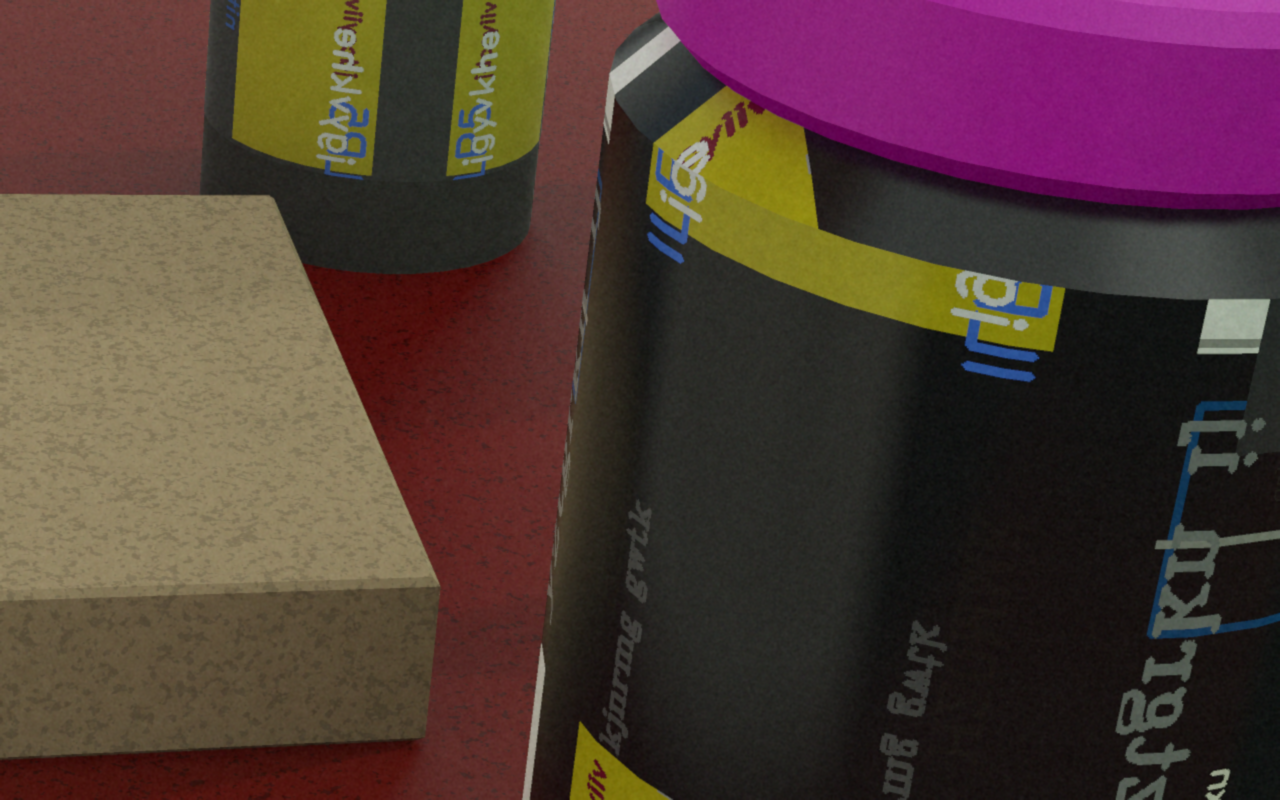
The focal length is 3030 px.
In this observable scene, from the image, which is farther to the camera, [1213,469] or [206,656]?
[206,656]

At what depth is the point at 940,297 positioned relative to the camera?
0.218m

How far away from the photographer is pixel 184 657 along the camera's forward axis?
326 millimetres

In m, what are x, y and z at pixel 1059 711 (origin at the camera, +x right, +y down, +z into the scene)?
(0.032, 0.024, 0.231)

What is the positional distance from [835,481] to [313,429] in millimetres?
144

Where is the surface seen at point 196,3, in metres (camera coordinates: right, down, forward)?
(-0.082, -0.073, 0.559)

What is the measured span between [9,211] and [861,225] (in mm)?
214

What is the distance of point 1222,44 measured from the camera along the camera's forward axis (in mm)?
211

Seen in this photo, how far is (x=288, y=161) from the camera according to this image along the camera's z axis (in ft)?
1.480

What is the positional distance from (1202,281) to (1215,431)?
12mm

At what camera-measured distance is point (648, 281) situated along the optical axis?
23.5 cm

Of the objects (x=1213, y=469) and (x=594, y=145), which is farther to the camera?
(x=594, y=145)

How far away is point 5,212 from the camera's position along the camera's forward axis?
40.8 cm

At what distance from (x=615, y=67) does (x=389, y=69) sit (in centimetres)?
20.1

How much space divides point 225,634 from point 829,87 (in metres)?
0.131

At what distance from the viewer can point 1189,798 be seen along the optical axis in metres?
0.238

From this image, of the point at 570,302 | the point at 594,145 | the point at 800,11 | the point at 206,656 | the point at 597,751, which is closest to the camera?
the point at 800,11

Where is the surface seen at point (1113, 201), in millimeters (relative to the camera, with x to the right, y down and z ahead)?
(34, -14, 218)

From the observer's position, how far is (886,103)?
21.7 centimetres

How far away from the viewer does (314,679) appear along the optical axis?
332mm

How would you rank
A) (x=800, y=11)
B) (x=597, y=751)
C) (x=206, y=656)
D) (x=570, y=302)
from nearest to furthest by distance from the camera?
(x=800, y=11), (x=597, y=751), (x=206, y=656), (x=570, y=302)

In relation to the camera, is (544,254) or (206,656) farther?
(544,254)

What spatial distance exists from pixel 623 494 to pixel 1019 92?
50mm
